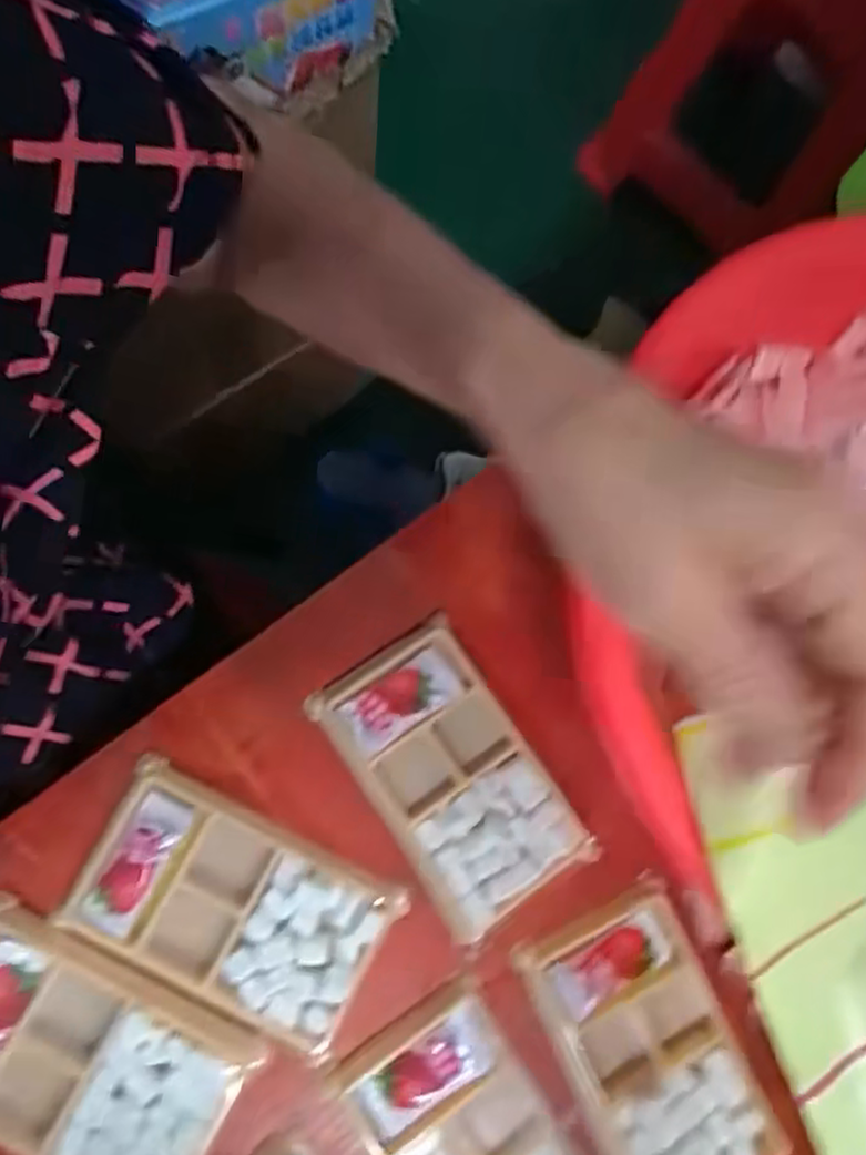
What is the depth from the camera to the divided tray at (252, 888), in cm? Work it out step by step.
Edges: (101, 836), (361, 980)
Real span across the view ≈ 13.0 cm
Span in pixels = sqrt((361 - 101)^2 + (980 - 836)^2) = 297 px
Focal length ≈ 770 px
Depth = focal length * real span / span in pixels = 770 * 13.0 / 297 = 33.7 cm
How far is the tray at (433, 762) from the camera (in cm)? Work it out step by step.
Edges: (369, 658), (529, 897)
Real span across the view ≈ 13.8 cm
Span in pixels = sqrt((529 - 369)^2 + (897 - 658)^2) = 288 px
Depth = focal length * real span / span in pixels = 770 * 13.8 / 288 = 36.9 cm
